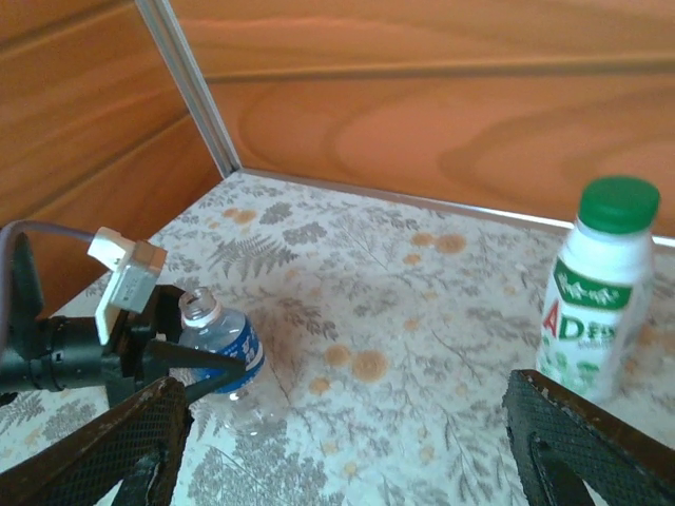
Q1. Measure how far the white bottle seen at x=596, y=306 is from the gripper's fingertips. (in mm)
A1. 241 millimetres

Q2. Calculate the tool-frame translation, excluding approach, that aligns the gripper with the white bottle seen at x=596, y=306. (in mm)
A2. right 167 millimetres, down 78 millimetres

